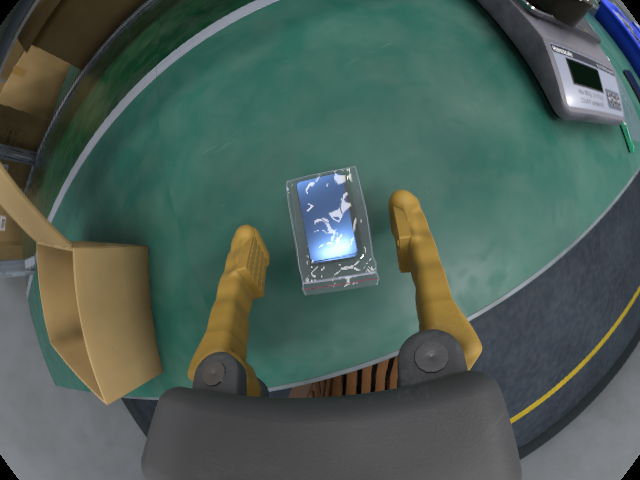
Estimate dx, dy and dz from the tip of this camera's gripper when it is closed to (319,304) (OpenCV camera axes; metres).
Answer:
(-0.003, 0.054, 0.031)

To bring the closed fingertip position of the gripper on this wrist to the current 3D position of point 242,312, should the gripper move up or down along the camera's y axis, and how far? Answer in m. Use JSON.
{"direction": "down", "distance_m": 0.039}

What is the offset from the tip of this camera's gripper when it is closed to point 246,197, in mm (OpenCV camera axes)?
(-61, -28, 42)

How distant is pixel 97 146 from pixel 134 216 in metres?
0.197

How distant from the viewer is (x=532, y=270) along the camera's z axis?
0.446 ft

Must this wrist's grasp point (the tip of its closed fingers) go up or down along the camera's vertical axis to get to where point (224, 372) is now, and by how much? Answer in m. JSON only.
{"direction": "down", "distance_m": 0.047}

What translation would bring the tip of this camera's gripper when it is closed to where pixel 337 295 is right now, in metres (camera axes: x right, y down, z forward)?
(0.010, 0.047, 0.029)

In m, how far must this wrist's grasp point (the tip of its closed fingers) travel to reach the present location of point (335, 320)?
0.073

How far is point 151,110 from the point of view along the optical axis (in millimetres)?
204

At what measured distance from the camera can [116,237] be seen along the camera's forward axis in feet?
0.690

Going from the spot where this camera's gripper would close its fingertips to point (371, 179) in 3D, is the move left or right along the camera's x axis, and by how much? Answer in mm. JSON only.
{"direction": "right", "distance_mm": 34}

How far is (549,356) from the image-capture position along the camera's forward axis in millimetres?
708

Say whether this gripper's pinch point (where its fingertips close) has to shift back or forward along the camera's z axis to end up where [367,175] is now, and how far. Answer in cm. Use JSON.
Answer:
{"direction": "forward", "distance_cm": 2.6}

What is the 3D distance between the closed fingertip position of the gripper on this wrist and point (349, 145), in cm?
7.3

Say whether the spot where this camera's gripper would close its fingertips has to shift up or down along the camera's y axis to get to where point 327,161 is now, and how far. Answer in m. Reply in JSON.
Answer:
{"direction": "up", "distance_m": 0.052}

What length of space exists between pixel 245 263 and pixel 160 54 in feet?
1.251

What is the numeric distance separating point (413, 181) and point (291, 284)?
118mm

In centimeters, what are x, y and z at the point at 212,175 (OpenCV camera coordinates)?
(-9.4, -5.7, 18.3)

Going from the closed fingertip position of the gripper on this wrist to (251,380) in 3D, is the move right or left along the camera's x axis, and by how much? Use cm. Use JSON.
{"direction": "left", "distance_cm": 2.6}

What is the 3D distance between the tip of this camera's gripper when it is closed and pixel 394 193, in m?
0.045
